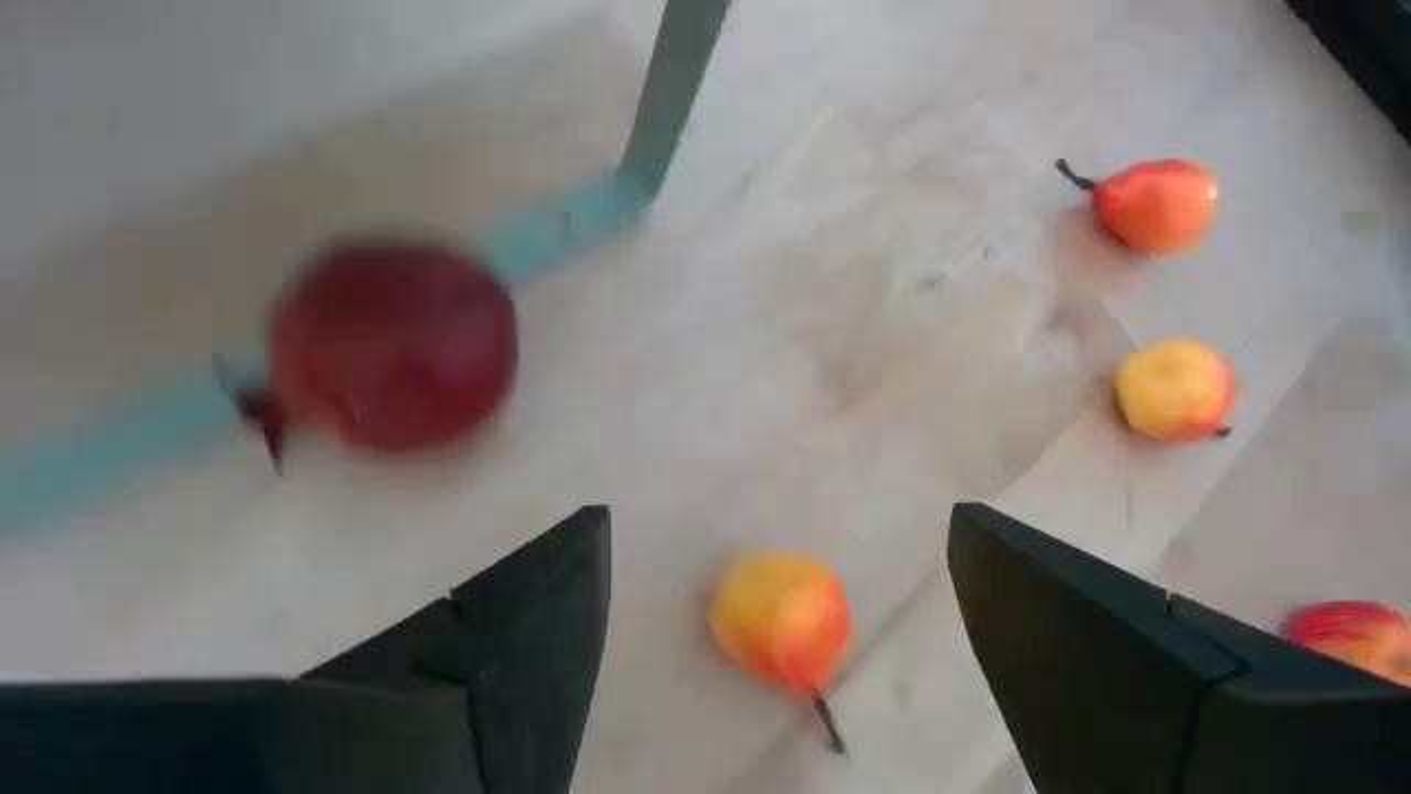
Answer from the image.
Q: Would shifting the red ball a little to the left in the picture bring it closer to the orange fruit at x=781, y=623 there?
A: no
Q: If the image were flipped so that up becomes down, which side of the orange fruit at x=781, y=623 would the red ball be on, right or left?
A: left
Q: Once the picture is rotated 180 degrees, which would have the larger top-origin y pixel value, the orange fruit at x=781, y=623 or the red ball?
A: the red ball
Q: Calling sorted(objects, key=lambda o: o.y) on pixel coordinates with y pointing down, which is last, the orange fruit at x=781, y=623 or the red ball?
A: the orange fruit
